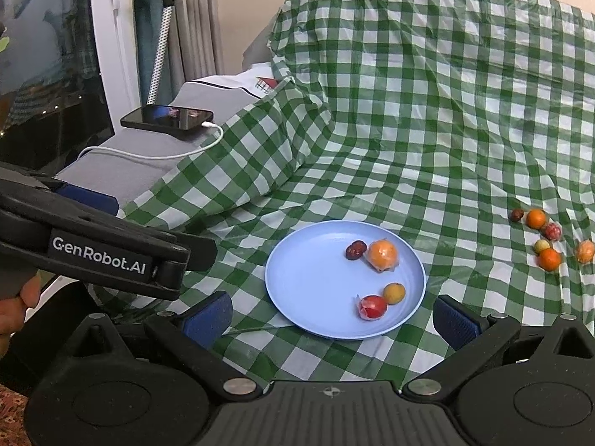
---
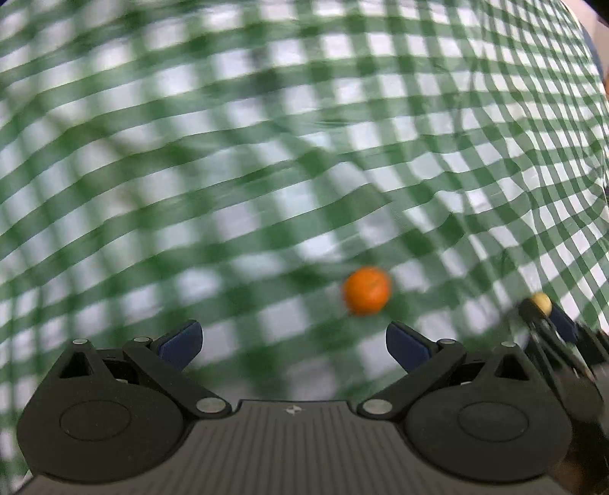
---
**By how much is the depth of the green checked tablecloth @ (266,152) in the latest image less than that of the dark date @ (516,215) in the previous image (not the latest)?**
218 mm.

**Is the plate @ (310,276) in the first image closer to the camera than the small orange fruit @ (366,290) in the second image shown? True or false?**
False.

